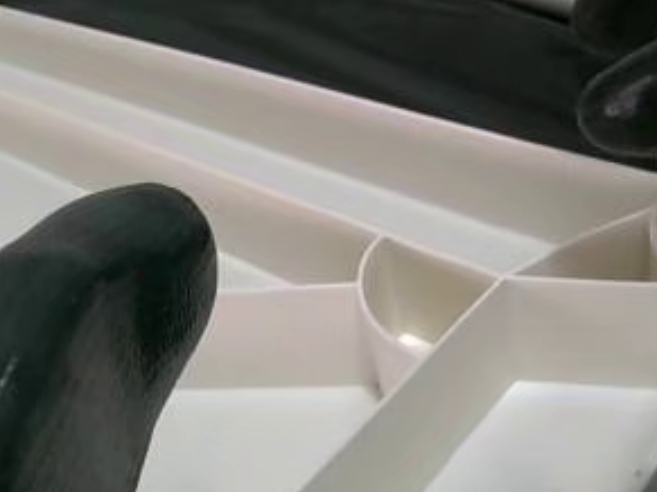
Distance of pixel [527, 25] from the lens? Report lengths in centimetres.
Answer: 36.0 cm
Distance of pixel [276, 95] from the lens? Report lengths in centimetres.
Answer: 28.5 cm
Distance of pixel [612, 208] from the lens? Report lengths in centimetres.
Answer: 20.8 cm
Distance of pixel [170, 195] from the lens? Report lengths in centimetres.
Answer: 10.0 cm
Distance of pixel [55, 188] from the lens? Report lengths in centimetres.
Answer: 31.7 cm
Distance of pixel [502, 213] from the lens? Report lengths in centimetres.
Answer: 23.5 cm
